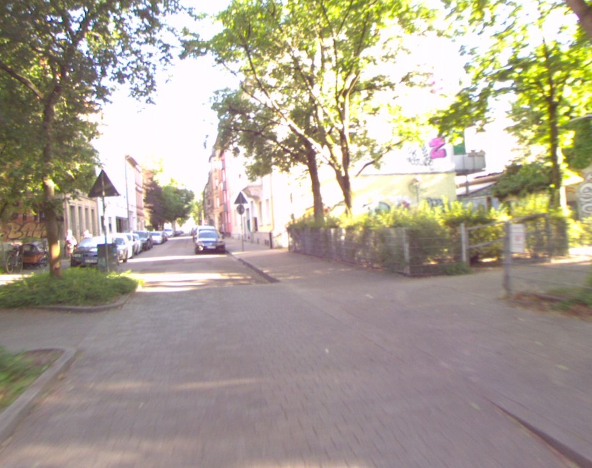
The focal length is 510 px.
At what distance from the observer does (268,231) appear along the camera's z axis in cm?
3226

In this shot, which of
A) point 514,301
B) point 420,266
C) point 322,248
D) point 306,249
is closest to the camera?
point 514,301

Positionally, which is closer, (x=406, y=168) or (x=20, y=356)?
(x=20, y=356)

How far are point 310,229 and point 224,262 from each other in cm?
573

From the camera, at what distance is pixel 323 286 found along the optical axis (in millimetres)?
12344

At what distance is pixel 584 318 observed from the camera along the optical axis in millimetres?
6369

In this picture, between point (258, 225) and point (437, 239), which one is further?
point (258, 225)

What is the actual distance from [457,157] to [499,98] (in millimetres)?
18521

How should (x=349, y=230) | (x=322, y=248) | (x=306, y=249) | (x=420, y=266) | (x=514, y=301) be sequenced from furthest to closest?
(x=306, y=249) > (x=322, y=248) > (x=349, y=230) > (x=420, y=266) > (x=514, y=301)

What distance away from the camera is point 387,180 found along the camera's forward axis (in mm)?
30243

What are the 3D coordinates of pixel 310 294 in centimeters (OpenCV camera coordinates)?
(35, 134, 1132)

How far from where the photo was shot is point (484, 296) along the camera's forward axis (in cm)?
922

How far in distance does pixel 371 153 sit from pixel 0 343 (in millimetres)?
20301

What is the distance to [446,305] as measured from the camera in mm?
8762

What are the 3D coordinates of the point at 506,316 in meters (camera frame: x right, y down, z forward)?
(3.10, 1.21, 7.52)

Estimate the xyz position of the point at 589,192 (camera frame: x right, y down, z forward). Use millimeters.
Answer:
(11738, -1660, 20424)

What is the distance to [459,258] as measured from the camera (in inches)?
464

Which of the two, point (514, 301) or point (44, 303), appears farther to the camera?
point (44, 303)

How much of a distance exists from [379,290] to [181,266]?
42.6ft

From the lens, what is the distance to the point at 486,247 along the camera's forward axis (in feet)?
42.8

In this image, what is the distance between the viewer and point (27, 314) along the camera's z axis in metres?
10.1

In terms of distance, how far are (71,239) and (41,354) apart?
75.2 feet

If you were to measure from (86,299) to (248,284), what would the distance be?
5722 mm
